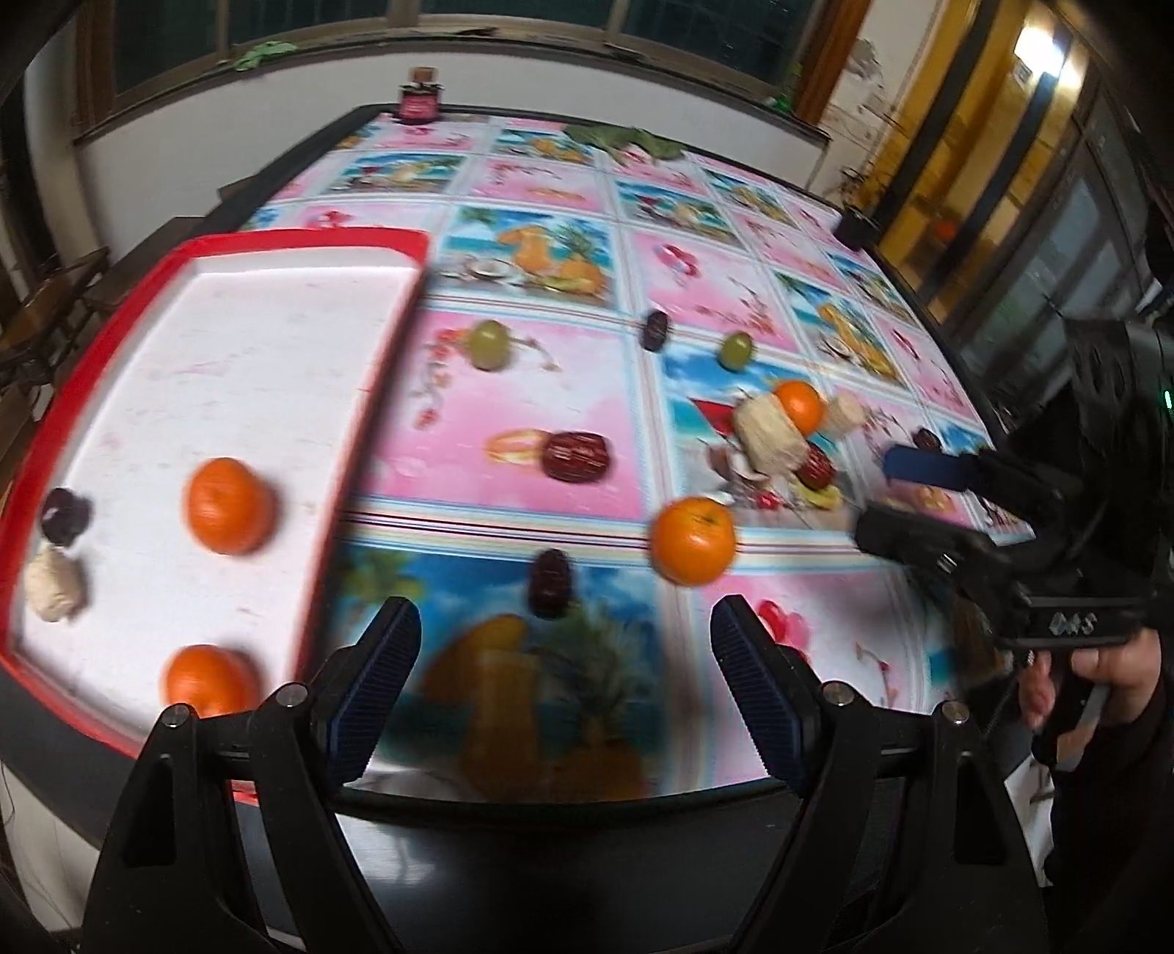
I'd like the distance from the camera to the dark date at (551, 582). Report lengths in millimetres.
approximately 160 mm

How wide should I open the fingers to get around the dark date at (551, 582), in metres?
approximately 0.017 m

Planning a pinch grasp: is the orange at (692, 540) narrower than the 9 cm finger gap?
yes

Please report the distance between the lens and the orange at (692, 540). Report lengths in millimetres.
approximately 166 mm

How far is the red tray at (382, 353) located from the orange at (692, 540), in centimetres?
approximately 15.2 cm

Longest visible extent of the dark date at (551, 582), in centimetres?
approximately 2.6 cm

